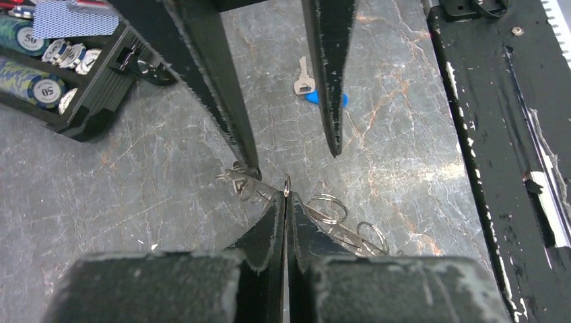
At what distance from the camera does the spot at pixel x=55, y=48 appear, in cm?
35.6 cm
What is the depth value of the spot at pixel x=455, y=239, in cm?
27.0 cm
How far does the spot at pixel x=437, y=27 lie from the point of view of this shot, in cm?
33.5 cm
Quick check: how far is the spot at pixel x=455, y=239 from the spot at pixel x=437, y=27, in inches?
9.4 in
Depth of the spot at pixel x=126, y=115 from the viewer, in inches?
14.4 in
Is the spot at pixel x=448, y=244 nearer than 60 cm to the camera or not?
yes
